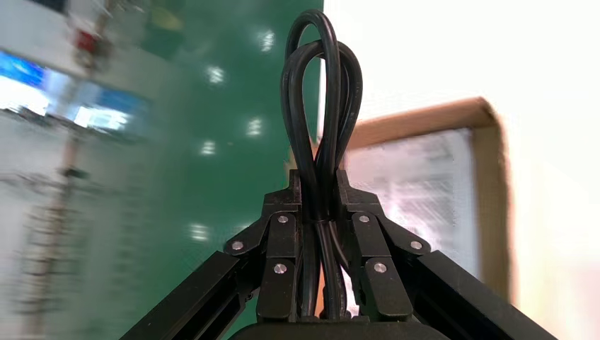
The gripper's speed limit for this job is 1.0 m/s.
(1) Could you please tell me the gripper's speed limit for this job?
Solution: 1.0 m/s
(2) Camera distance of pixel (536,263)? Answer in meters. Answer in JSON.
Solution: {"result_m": 0.239}
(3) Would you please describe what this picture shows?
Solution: A black gripper holds a looped black cable in front of an open cardboard box on a white surface, with a shiny green surface and a blurry background to the left.
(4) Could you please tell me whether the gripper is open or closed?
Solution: Closed around a black cable
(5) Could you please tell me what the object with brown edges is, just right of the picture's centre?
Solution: An open cardboard box
